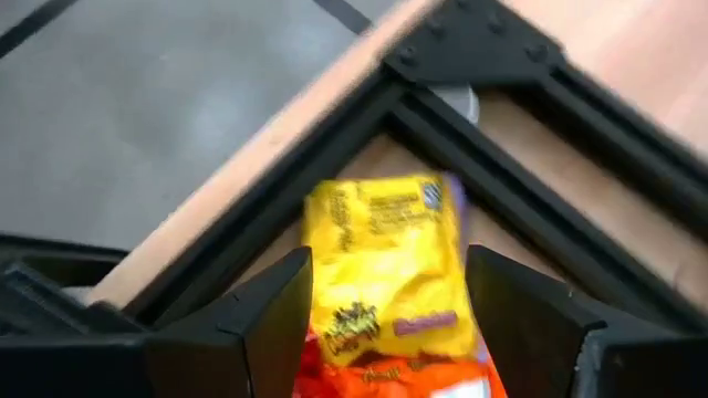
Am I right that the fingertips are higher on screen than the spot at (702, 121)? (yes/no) no
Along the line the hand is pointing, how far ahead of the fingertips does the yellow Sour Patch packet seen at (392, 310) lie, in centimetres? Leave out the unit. 1.7
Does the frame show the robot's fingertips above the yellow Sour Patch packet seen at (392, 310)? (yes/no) yes
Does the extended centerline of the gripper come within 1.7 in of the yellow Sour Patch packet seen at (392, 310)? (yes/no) yes
